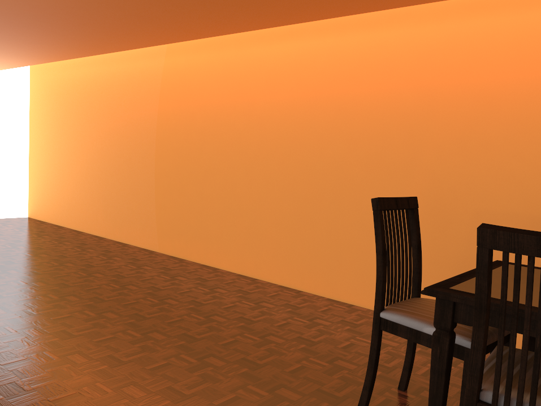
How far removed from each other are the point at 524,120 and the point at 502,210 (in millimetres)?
473

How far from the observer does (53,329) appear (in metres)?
2.50

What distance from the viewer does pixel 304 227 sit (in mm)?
3497

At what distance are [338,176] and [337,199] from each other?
0.15 meters

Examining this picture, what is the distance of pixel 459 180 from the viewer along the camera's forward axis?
2.79m

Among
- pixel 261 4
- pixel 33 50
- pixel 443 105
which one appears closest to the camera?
pixel 261 4

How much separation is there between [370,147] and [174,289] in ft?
5.24

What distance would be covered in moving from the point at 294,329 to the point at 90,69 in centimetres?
383

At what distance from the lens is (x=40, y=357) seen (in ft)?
7.13

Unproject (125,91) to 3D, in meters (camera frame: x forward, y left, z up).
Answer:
(4.84, 1.39, 1.07)

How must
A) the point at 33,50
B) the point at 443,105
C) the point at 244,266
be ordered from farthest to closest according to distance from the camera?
the point at 33,50 → the point at 244,266 → the point at 443,105

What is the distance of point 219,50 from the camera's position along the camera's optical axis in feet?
13.1

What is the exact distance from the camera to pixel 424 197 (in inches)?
115

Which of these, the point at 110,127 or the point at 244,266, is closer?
the point at 244,266

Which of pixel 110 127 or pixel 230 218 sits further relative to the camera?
pixel 110 127

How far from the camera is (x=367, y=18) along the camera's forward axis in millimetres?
3135

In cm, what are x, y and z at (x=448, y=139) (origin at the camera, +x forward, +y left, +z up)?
(283, -100, 36)

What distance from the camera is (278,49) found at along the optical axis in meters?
3.60

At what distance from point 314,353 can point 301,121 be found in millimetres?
1693

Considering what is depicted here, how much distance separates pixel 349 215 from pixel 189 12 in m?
1.57

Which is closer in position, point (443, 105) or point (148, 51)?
point (443, 105)

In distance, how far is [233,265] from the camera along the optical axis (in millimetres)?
3966

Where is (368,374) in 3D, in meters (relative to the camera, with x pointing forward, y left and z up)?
(1.83, -0.36, -0.63)
